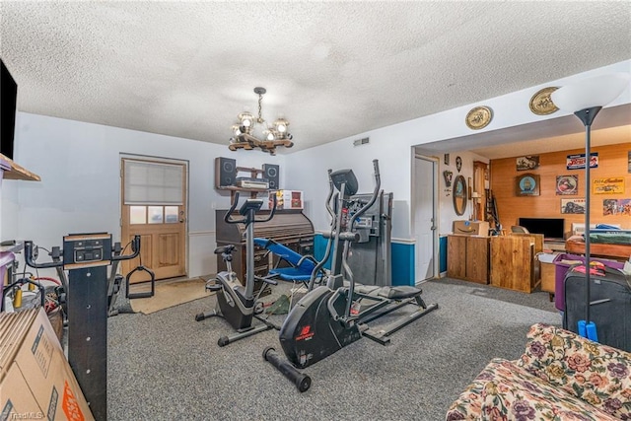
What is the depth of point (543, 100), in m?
2.824
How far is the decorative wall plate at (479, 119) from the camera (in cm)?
330.5
